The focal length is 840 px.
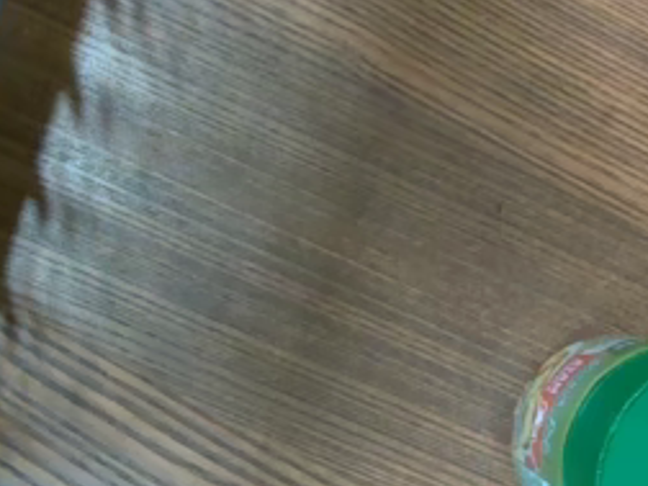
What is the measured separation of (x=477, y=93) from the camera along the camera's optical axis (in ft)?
0.916

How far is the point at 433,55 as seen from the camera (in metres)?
0.280

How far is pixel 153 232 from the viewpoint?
10.85 inches

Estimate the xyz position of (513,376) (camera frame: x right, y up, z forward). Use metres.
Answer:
(0.062, -0.044, 0.271)

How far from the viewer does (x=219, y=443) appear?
10.61 inches

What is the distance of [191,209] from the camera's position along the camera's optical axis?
27.6 centimetres

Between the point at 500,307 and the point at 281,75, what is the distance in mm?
105

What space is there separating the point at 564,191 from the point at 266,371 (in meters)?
0.115

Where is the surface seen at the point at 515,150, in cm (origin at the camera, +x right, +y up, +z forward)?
(6.4, 3.1, 27.8)

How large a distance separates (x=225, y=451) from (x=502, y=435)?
0.299 feet

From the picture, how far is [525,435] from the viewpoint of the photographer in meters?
0.251

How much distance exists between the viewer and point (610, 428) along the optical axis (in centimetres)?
18.7

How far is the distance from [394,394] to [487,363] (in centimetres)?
3.2

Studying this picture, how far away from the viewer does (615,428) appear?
187 millimetres

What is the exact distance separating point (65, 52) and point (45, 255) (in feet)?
0.220

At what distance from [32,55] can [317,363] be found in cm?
13.8

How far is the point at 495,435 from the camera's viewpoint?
10.60 inches

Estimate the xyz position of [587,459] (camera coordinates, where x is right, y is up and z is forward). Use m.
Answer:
(0.062, -0.051, 0.192)
